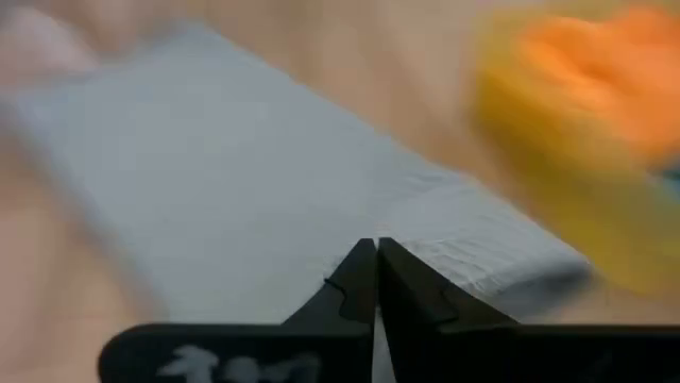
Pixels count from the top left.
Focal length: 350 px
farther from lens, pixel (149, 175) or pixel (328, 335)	Pixel (149, 175)
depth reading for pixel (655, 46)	0.195 m
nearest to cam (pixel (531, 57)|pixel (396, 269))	Pixel (396, 269)
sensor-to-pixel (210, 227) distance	0.198 m
